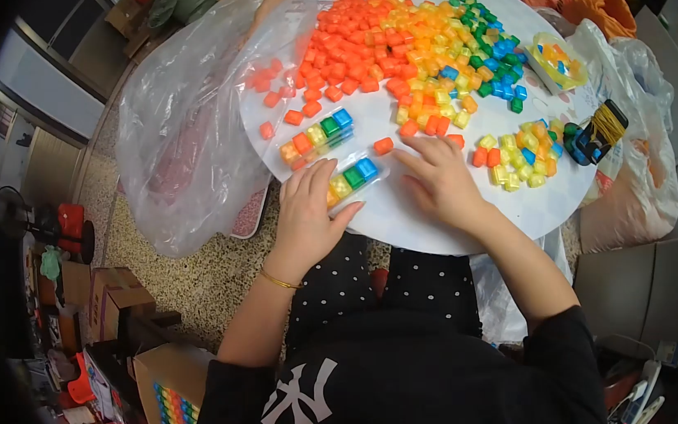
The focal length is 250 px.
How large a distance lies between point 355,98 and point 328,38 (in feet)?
0.478

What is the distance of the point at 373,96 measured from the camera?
390 millimetres

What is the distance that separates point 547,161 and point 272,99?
497 mm

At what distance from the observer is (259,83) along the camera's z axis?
423 millimetres

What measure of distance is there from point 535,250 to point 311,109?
39.8 cm

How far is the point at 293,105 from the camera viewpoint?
1.321 feet

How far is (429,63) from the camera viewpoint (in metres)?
0.355

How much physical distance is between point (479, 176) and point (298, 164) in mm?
277

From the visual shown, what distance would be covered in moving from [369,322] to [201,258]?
971 mm

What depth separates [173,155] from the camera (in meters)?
0.554

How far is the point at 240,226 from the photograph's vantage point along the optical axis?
492 millimetres

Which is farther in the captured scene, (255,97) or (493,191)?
(255,97)

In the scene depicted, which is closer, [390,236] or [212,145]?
[390,236]

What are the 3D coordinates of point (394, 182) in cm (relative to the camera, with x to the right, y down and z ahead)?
(7.4, -4.0, 33.2)

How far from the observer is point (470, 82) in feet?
1.122

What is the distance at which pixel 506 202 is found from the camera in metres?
0.326

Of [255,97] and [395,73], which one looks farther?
[255,97]

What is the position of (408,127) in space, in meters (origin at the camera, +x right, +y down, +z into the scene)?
(0.105, -0.130, 0.360)

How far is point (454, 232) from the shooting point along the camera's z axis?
330mm

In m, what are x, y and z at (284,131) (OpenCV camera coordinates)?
(-0.091, -0.132, 0.398)

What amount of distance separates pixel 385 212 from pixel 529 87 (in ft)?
1.315
